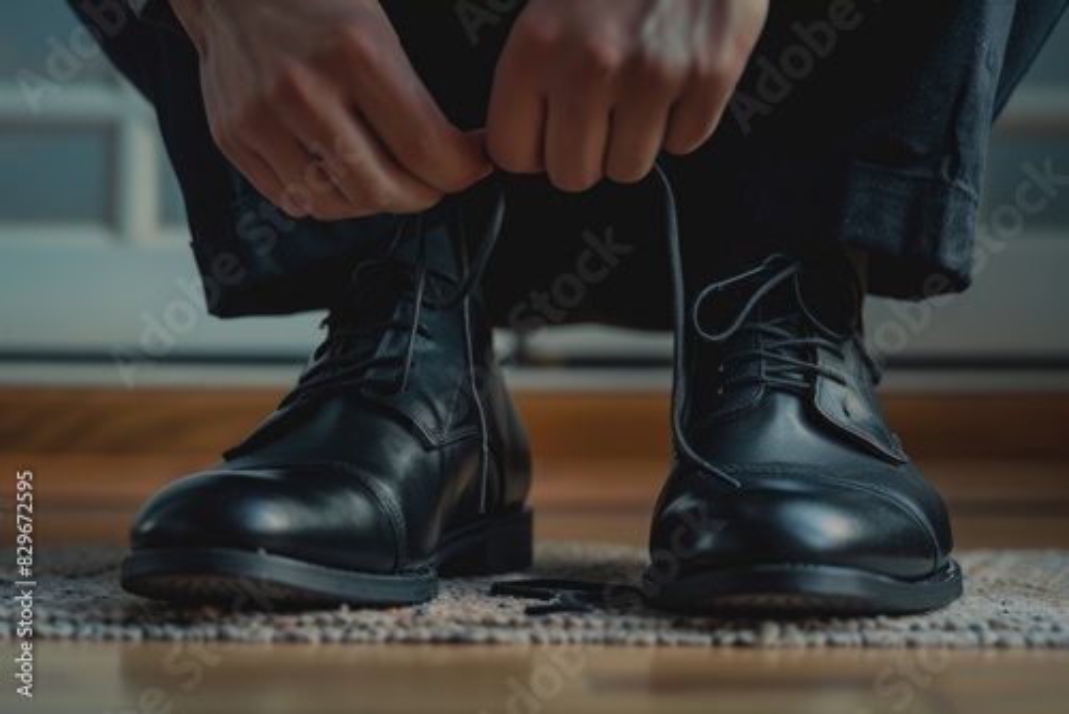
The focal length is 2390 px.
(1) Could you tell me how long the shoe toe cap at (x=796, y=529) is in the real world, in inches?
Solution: 4.1 inches.
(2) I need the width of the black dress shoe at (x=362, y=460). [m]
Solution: 0.098 meters.
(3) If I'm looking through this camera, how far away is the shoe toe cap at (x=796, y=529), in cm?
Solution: 83.4 centimeters.
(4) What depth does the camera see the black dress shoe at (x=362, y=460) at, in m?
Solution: 0.896 meters.
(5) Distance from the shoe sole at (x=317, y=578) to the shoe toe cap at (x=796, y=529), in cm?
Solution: 17.0 centimeters.
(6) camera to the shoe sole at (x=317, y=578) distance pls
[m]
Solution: 0.846 meters.
